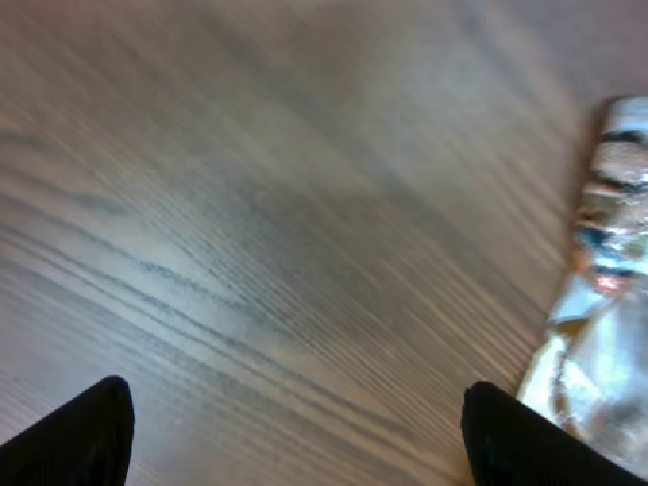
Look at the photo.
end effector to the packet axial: 8.9 centimeters
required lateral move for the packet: Right
